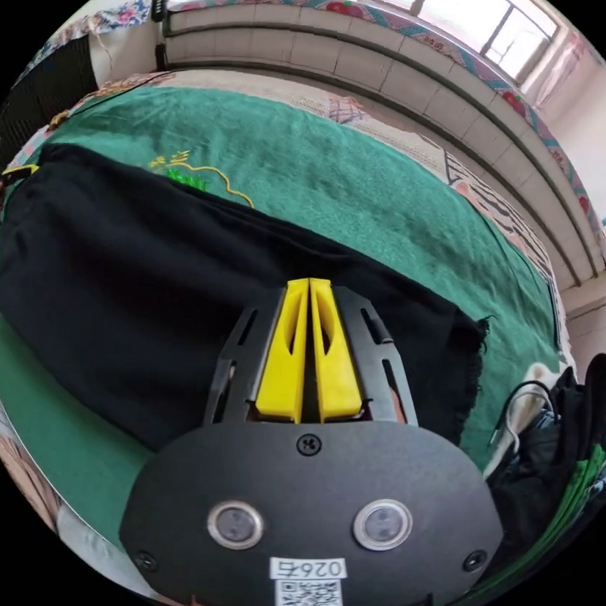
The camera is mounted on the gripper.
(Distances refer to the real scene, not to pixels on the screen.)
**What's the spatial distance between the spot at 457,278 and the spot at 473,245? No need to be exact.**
0.20 metres

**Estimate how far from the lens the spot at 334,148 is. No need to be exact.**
0.60 metres

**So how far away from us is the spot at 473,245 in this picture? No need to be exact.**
0.59 metres

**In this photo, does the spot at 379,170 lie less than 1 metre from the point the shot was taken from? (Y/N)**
Y

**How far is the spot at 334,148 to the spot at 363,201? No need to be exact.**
0.25 metres

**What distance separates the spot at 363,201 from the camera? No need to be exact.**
0.56 metres

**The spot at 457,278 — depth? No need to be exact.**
0.55 metres

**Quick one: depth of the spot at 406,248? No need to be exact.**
0.53 metres

